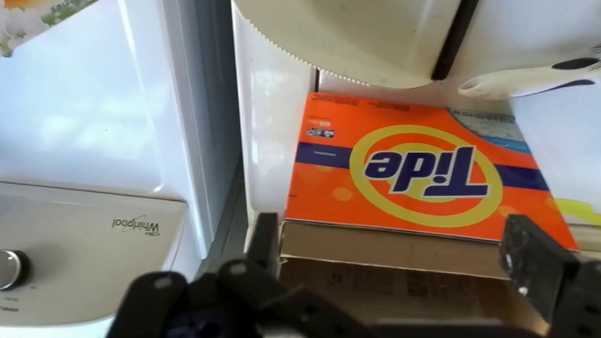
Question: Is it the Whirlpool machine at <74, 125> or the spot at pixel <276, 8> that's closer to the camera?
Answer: The spot at pixel <276, 8>

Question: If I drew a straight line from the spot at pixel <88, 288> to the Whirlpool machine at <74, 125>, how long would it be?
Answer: 0.207 m

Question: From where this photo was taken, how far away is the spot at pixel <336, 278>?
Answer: 0.397 m

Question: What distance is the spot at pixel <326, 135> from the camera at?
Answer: 0.395 m

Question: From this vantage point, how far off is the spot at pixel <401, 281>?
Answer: 0.399 m

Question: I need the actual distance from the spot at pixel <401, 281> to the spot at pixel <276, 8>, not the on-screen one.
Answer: 0.273 m

